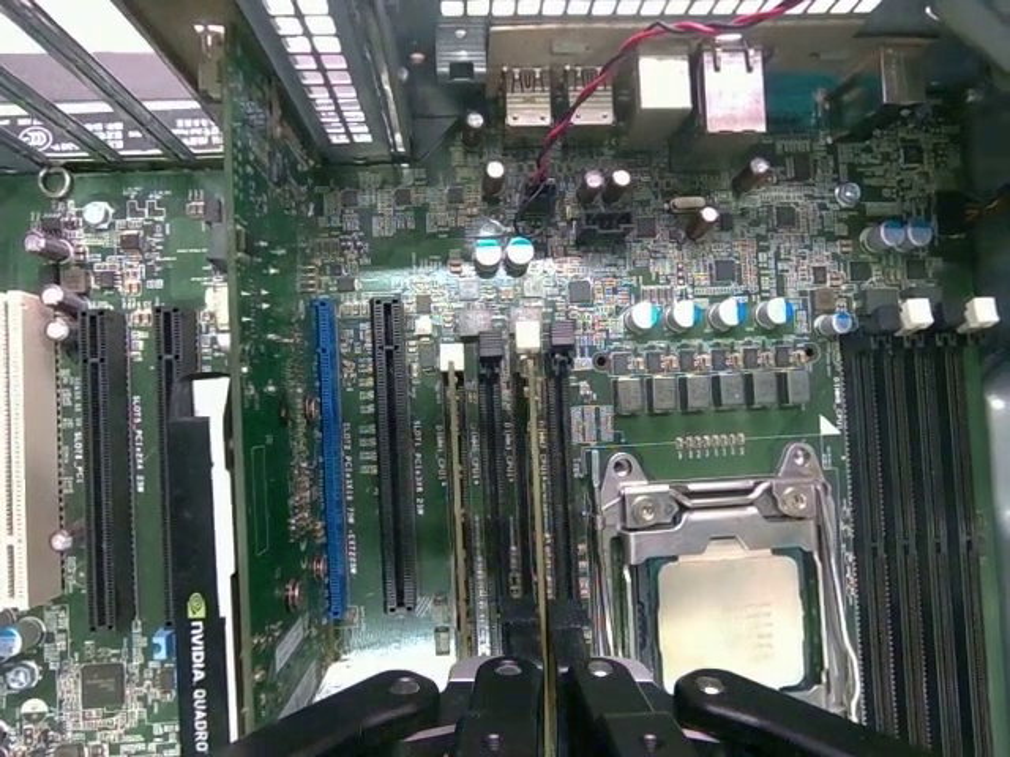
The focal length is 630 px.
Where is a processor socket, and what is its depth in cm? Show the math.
Location: (729, 606)
Opposite edges: (659, 617), (804, 611)
Span in the image = √((804 - 659)² + (617 - 611)²) = 145 px
True span ≈ 4.4 cm
Depth = focal length · true span / span in the image = 630 · 4.4 / 145 = 19.1 cm
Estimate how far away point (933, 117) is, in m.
0.20
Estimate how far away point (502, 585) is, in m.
0.18
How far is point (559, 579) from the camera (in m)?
0.18
